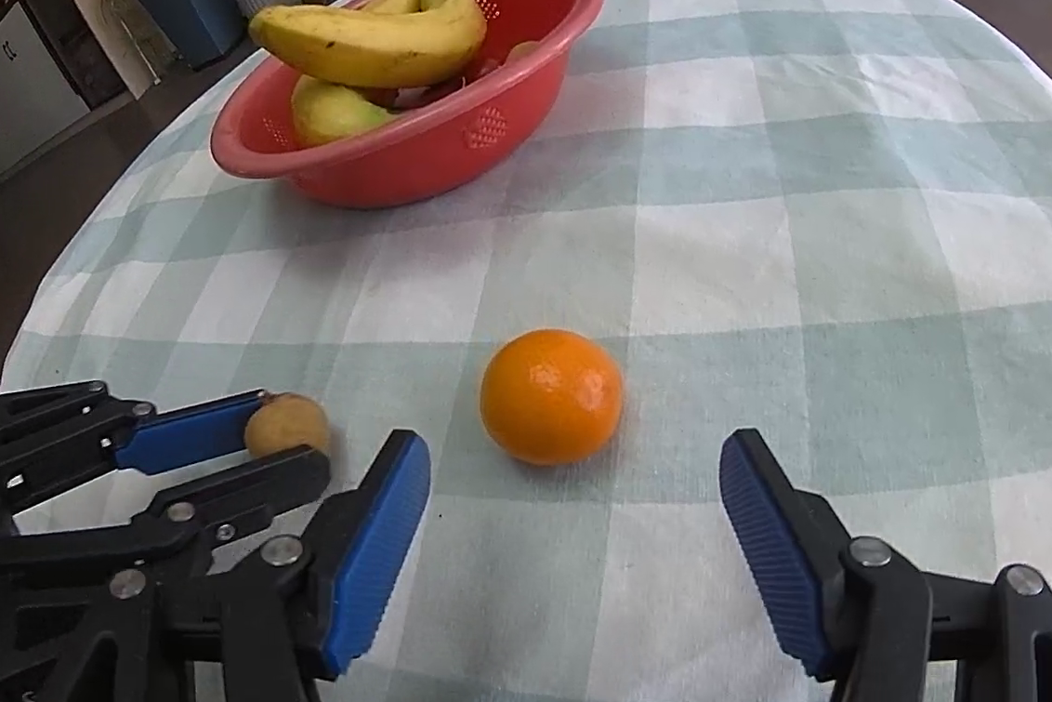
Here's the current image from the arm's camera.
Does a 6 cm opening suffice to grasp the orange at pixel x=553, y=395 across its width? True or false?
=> True
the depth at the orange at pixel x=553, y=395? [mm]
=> Roughly 137 mm
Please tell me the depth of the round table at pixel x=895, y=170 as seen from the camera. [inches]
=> Roughly 7.5 in
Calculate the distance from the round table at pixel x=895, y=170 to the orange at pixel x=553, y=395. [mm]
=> Roughly 157 mm
